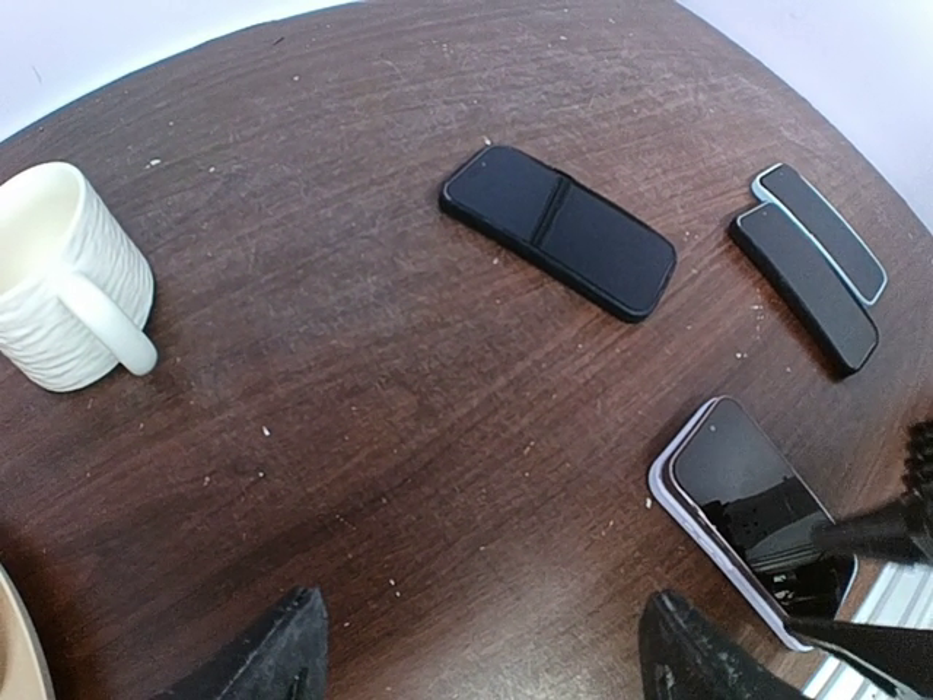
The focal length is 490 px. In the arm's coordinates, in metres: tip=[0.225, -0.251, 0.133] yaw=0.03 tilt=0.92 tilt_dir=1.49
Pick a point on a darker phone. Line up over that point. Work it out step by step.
Darker phone: at (776, 244)
Where the gripper would land: (443, 611)
Error right in the image ≈ 0.242 m
Error up in the image ≈ 0.240 m
Image right, in the arm's axes = (cos(yaw), sin(yaw)) = (cos(0.03), sin(0.03)) = (1.000, 0.030)
Image up, in the arm's axes = (-sin(yaw), cos(yaw)) = (-0.030, 1.000)
Move = error right × image right + error up × image up = 0.242 × (1.000, 0.030) + 0.240 × (-0.030, 1.000) = (0.235, 0.247) m
New position = tip + move = (0.225, -0.251) + (0.235, 0.247) = (0.460, -0.004) m
Distance to move = √(0.235² + 0.247²) = 0.341 m
Lined up to begin with (within 0.02 m)? 0.341 ≥ 0.02, so no
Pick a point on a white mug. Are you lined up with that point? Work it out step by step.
White mug: at (76, 280)
Where the gripper would land: (443, 611)
Error right in the image ≈ -0.175 m
Error up in the image ≈ 0.111 m
Image right, in the arm's axes = (cos(yaw), sin(yaw)) = (cos(0.03), sin(0.03)) = (1.000, 0.030)
Image up, in the arm's axes = (-sin(yaw), cos(yaw)) = (-0.030, 1.000)
Move = error right × image right + error up × image up = -0.175 × (1.000, 0.030) + 0.111 × (-0.030, 1.000) = (-0.178, 0.106) m
New position = tip + move = (0.225, -0.251) + (-0.178, 0.106) = (0.047, -0.145) m
Distance to move = √((-0.178)² + 0.106²) = 0.207 m
Lined up (within 0.02 m)? 0.207 ≥ 0.02, so no
